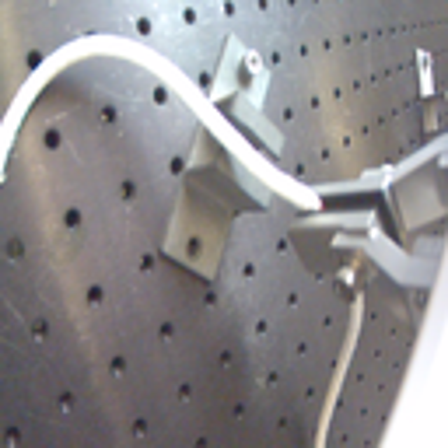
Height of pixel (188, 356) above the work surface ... 0.000 m
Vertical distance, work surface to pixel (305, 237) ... 0.055 m
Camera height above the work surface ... 0.143 m
